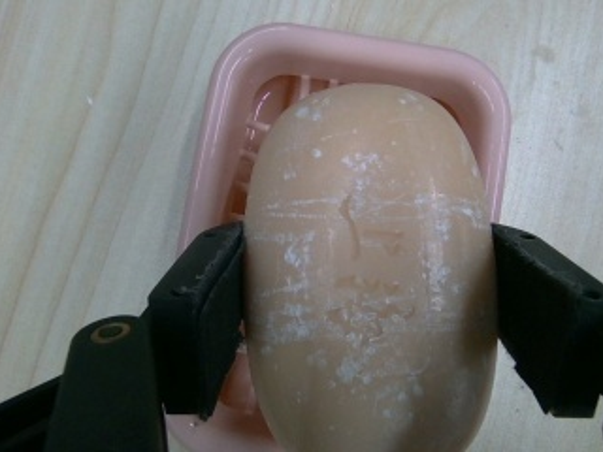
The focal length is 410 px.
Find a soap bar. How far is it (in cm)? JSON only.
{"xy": [370, 306], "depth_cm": 7.5}
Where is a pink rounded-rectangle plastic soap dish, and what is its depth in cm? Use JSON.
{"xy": [287, 61], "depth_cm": 12.3}
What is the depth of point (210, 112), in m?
0.12
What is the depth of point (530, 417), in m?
0.14
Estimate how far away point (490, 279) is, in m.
0.08
